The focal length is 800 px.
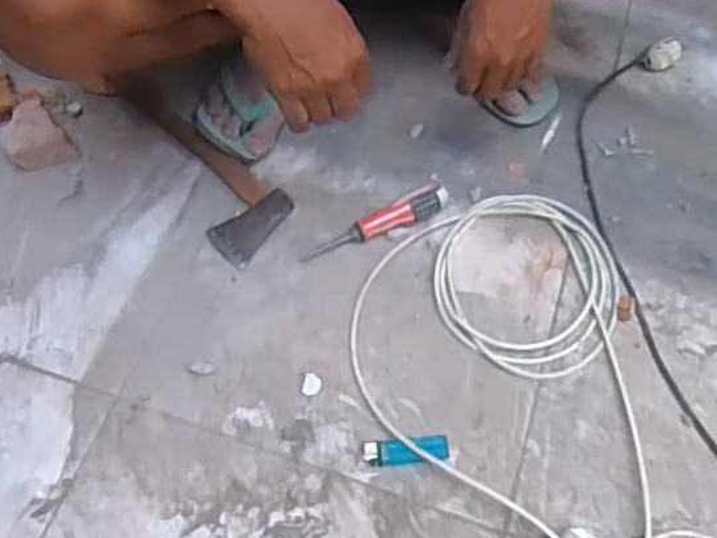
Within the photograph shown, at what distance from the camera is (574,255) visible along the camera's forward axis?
88.7 cm

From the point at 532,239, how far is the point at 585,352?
0.14 meters

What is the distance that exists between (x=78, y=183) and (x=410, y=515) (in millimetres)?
539

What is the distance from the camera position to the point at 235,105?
37.72 inches

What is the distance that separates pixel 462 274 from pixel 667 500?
30.0 centimetres

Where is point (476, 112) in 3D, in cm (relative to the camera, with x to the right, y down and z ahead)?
(14.8, -19.8, 99.4)

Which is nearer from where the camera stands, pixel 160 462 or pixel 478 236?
pixel 160 462

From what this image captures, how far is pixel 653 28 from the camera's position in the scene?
1073 mm

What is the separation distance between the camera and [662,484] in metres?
0.77

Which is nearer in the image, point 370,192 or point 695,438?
point 695,438

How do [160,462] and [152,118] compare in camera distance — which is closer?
[160,462]

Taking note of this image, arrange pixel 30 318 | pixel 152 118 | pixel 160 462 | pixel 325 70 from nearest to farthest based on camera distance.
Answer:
pixel 325 70 < pixel 160 462 < pixel 30 318 < pixel 152 118

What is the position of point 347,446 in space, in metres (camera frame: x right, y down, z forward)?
(-0.011, 0.172, 0.784)

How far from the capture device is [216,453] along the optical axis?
30.86 inches

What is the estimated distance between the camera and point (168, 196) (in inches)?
36.88

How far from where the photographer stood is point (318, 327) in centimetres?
84.9

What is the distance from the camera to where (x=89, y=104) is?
1007 millimetres

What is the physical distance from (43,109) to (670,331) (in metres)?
0.77

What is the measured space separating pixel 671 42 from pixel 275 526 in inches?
29.75

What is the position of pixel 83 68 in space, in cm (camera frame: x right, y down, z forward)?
(-24.1, -17.6, 69.7)

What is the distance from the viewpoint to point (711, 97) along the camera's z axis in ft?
3.29

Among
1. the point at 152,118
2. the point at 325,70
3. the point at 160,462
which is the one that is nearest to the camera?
the point at 325,70

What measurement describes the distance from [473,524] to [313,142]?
47.9 centimetres
